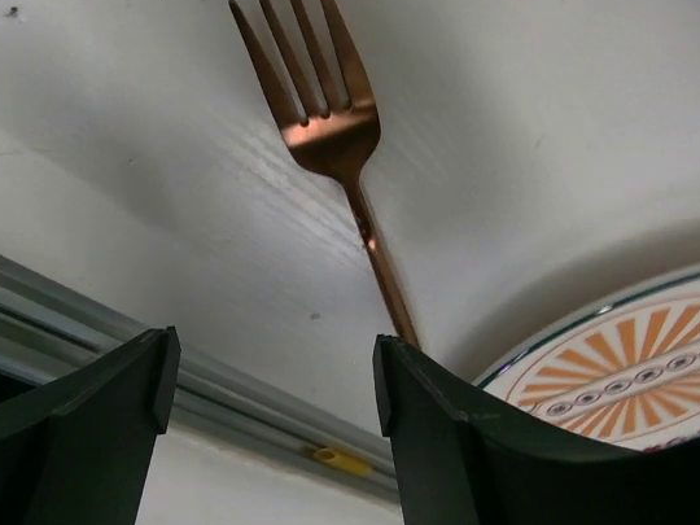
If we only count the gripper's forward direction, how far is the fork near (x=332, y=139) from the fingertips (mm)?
38

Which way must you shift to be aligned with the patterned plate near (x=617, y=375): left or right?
right

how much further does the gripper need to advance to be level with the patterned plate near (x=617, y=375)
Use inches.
1.4

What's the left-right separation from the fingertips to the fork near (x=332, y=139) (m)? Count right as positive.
0.017

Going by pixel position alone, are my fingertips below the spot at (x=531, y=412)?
no

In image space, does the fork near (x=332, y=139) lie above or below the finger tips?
above

